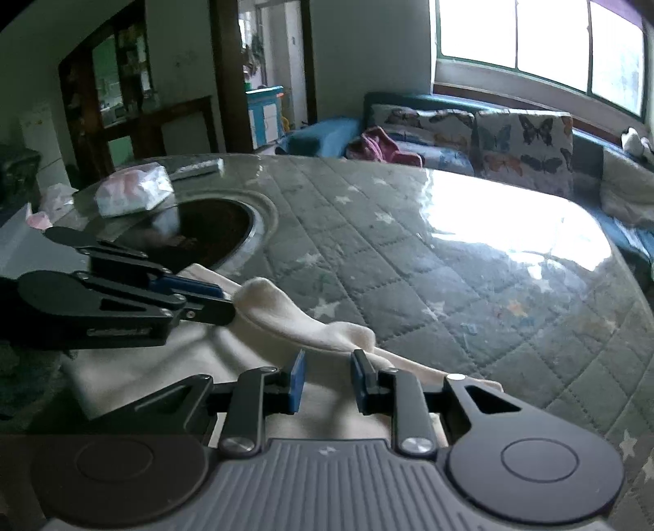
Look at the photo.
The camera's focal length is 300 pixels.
camera distance: the surface at (410, 440) less than the surface at (446, 373)? (Y/N)

Y.

depth of the surface at (552, 119)
In cm, please. Digits only.

110.7

Tell me the distance between the camera and the surface at (313, 377). In cm, please. Digits only.

15.9

What's the distance from my viewpoint to the surface at (414, 204), in cm? Digits only.

37.7

The surface at (299, 227) nearer to the lens than the surface at (235, 61)? (Y/N)

Y.

Distance, the surface at (414, 204) to the surface at (313, 377), in cm? Digits only.

29.3

